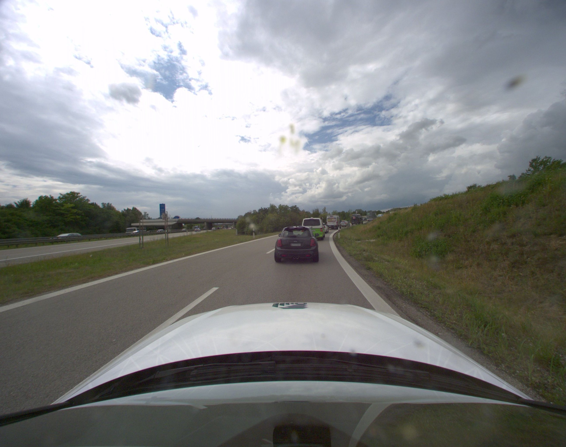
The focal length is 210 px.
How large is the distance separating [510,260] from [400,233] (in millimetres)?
8199

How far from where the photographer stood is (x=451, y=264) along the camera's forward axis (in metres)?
7.48

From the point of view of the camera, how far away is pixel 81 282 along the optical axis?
5.72 meters

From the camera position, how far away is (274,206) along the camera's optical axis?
2458 inches

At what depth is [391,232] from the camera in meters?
15.1

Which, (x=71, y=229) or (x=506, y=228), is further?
(x=71, y=229)

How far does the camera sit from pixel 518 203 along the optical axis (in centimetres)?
826

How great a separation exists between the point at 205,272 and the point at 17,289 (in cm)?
441

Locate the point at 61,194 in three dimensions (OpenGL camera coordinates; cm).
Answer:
(-5839, 703, -5478)

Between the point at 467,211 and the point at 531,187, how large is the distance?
239cm

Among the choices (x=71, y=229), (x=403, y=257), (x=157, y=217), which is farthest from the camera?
(x=71, y=229)

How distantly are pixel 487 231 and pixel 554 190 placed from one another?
2.39 m

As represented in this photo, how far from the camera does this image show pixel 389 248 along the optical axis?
12383mm

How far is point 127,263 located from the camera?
30.7 ft

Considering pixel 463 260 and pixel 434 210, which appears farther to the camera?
pixel 434 210

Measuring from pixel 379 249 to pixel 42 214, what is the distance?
7215cm

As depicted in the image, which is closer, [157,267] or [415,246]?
[157,267]

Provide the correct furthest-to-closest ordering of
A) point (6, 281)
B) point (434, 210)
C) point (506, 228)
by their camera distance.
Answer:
point (434, 210) > point (506, 228) > point (6, 281)

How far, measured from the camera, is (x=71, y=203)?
5452 cm

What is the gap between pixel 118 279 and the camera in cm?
600

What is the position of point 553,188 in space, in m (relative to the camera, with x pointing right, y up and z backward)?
(9.40, 1.18, -7.46)

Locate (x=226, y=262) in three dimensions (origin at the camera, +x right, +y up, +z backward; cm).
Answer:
(-242, -160, -850)

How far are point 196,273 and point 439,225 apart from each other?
11804 mm
